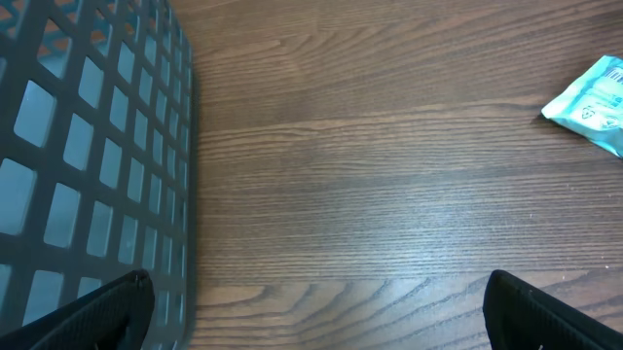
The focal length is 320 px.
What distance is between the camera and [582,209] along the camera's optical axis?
0.26 meters

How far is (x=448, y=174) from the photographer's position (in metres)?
0.28

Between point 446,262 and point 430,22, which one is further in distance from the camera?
point 430,22

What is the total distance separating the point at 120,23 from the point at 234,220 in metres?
0.18

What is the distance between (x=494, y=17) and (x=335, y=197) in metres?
0.27

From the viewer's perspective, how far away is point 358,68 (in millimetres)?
346

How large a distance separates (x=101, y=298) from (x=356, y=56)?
339 millimetres

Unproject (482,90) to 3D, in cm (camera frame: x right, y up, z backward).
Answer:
(16.8, 8.5, -31.2)

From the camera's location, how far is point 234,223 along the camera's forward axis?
0.30m

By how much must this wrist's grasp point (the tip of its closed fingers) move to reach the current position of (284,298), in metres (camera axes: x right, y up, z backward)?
(-0.023, -0.069, -0.168)

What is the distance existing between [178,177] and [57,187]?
0.12 meters

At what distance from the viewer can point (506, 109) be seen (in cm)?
30.0

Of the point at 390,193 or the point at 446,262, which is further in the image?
the point at 390,193

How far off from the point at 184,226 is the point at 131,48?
13.3 centimetres

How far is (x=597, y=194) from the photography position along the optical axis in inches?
10.13

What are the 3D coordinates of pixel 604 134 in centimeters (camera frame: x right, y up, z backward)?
(24.3, 3.4, -26.0)

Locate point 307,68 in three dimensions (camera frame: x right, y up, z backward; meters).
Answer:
(-0.007, 0.122, -0.358)

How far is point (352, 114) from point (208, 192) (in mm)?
165

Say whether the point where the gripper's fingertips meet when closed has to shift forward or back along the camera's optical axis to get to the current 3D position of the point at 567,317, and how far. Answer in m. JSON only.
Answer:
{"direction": "back", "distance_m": 0.032}

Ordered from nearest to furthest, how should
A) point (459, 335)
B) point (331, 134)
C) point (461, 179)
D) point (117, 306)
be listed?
point (117, 306) → point (459, 335) → point (461, 179) → point (331, 134)

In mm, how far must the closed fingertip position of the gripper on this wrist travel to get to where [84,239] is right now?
110

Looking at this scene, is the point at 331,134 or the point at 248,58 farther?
the point at 248,58

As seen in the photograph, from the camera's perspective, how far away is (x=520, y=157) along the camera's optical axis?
28.0 cm

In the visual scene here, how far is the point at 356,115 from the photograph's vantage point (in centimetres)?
32.3

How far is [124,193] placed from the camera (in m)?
0.17

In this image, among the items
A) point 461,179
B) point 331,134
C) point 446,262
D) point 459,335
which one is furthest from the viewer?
point 331,134

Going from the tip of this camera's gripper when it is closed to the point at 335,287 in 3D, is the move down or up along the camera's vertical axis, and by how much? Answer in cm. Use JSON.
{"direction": "down", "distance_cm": 5.8}
